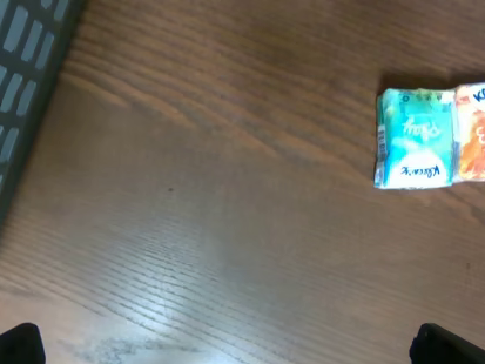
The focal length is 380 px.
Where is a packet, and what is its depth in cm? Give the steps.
Position in the image: (415, 110)
Endpoints: (414, 91), (414, 188)
Span in pixels = 188 − 91 = 97 px
True span ≈ 7.3 cm
Distance from the camera = focal length × true span / span in pixels = 380 × 7.3 / 97 = 28.6 cm
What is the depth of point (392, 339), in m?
0.330
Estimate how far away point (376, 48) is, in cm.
31.0
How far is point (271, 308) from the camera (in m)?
0.332
